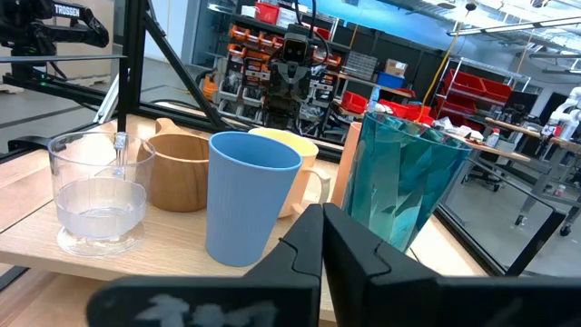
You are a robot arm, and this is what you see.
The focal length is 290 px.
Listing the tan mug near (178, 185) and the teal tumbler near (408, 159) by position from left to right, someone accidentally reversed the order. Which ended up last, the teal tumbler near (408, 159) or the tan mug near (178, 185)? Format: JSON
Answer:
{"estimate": "the tan mug"}
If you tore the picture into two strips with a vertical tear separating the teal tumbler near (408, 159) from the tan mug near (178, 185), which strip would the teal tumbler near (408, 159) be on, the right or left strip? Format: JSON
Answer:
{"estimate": "right"}
